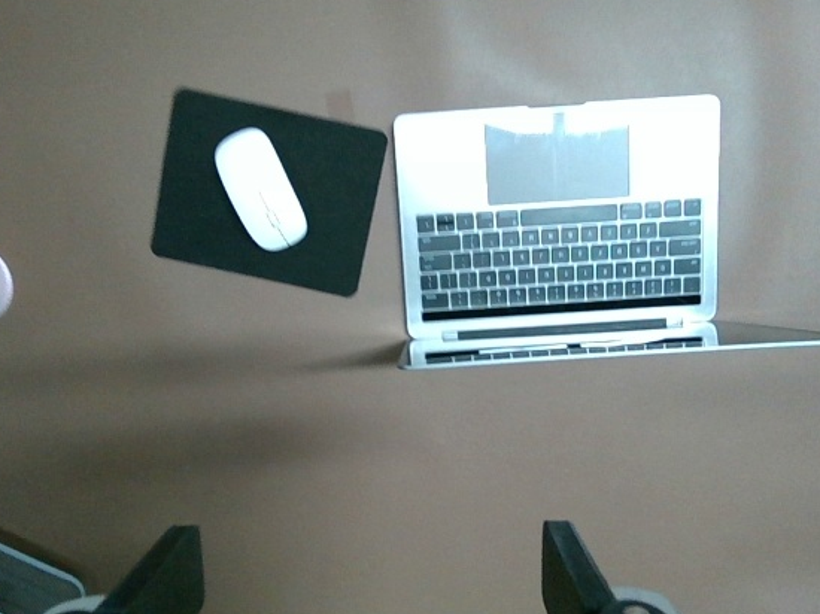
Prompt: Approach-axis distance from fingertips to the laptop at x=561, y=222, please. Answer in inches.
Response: Close to 15.6 in.

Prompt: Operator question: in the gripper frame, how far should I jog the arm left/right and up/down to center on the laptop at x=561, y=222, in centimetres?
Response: Move the gripper 15.2 cm to the right and 11.8 cm up.

